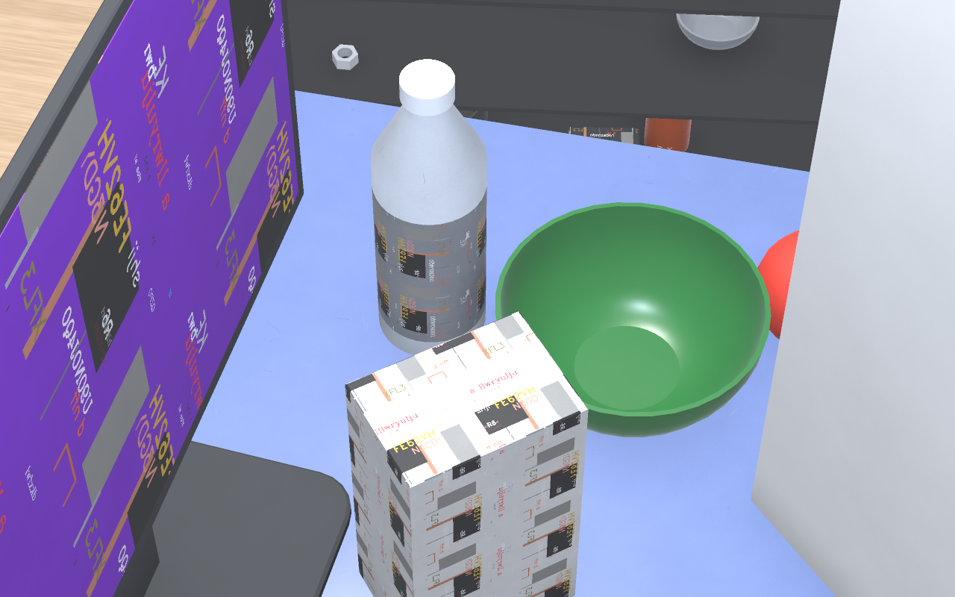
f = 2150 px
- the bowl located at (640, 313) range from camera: 129.8 centimetres.
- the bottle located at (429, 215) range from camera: 118.5 centimetres.
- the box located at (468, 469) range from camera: 103.1 centimetres.
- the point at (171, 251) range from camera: 105.3 centimetres.
